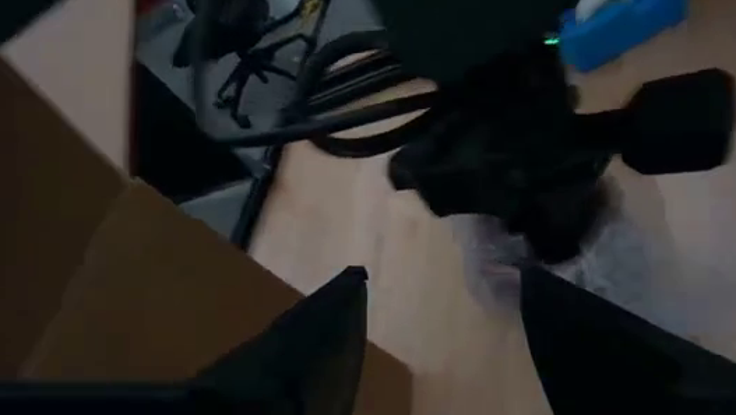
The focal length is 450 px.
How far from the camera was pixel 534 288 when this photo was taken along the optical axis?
9.4 cm

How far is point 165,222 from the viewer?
21.8 cm

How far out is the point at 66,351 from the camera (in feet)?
0.575

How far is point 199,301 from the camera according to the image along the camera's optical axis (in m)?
0.222

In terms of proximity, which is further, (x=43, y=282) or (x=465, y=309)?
(x=465, y=309)

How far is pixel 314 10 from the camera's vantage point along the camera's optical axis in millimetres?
2946

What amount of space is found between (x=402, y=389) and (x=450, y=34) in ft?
0.912

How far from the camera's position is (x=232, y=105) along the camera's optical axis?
108.13 inches

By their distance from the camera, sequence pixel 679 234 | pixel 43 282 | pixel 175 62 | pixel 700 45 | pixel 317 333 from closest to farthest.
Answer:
pixel 317 333, pixel 43 282, pixel 679 234, pixel 700 45, pixel 175 62

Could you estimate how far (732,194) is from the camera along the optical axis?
1.028 feet

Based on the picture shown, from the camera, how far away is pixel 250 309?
244 mm

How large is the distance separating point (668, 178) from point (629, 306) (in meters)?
0.116

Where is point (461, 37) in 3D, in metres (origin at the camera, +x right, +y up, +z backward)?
(0.033, 0.059, -0.155)

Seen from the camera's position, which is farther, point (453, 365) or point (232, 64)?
point (232, 64)

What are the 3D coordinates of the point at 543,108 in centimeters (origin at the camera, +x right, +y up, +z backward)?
(8.7, 4.9, -21.7)

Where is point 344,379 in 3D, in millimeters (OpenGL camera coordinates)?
(-4, -31, -82)

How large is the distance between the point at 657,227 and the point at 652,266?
3.4 centimetres

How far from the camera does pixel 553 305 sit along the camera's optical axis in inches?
3.32

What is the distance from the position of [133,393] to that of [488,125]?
191mm

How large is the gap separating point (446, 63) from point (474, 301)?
0.871 feet

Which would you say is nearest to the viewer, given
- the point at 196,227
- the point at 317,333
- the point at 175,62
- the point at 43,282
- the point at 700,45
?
the point at 317,333

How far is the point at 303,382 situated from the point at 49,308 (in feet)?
0.522

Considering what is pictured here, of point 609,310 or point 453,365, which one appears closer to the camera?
point 609,310
